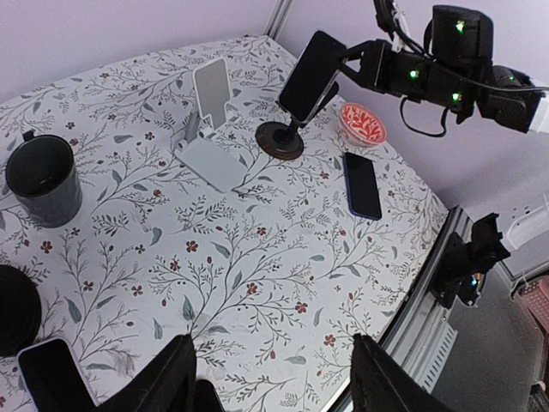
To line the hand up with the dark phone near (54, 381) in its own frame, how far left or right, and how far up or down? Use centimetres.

left: 23.4, down: 17.9

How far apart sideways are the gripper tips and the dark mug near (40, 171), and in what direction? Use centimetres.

left: 30.4

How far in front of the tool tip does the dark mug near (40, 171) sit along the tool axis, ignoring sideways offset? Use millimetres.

225

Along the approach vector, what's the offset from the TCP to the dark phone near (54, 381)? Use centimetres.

4.6

